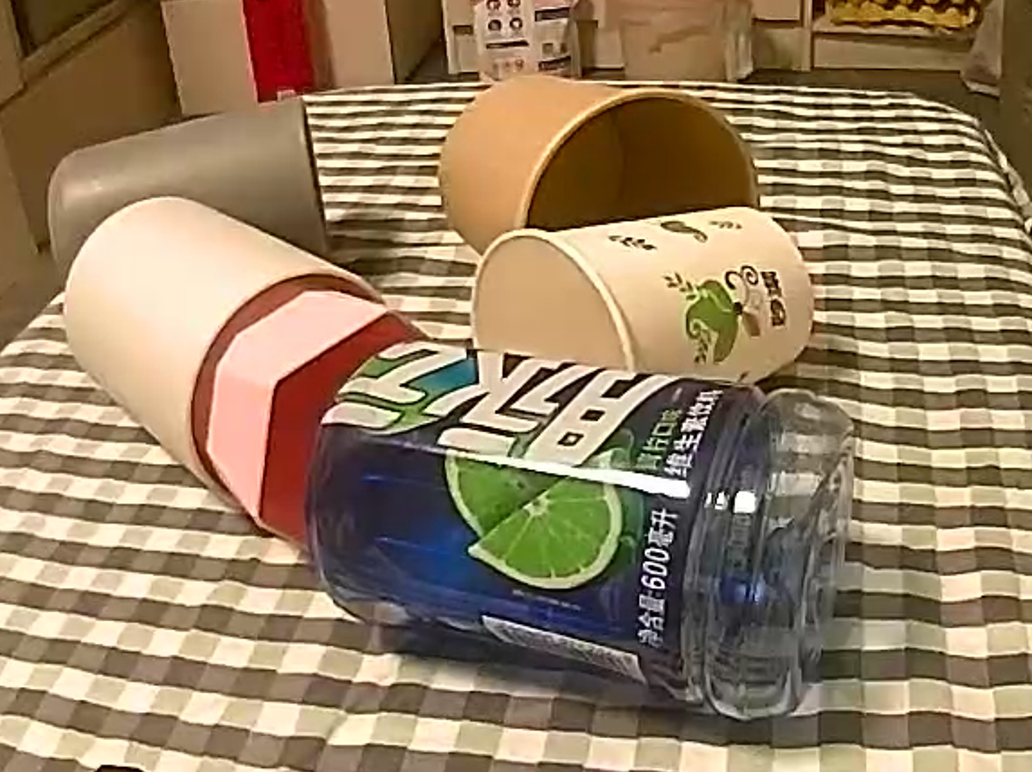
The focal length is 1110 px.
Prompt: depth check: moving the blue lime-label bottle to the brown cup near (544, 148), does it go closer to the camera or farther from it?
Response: Farther.

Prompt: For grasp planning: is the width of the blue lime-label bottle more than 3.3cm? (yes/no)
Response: Yes.

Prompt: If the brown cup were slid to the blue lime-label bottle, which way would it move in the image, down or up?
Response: Down.

